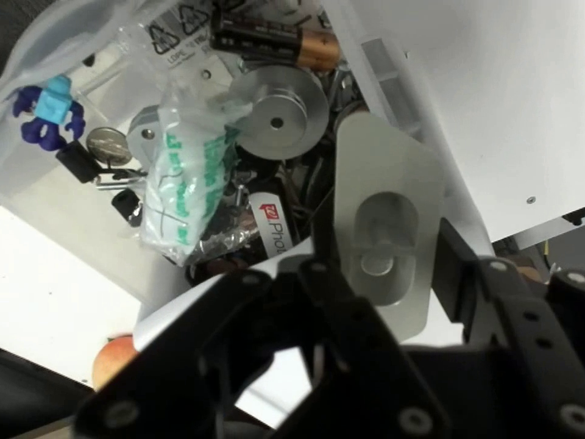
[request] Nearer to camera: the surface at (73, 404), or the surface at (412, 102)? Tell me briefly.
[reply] Going with the surface at (412, 102).
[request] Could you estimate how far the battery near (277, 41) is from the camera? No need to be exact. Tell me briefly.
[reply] Somewhere near 7in.
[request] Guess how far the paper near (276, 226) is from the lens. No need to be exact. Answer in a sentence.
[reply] It's 9in away.
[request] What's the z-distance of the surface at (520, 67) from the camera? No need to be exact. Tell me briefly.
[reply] Somewhere near 12in.
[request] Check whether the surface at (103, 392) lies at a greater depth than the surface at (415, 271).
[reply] no
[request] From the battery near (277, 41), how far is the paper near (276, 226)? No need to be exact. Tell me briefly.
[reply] Roughly 4in.
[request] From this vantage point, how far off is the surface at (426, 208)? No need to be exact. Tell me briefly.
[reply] 6in or so.
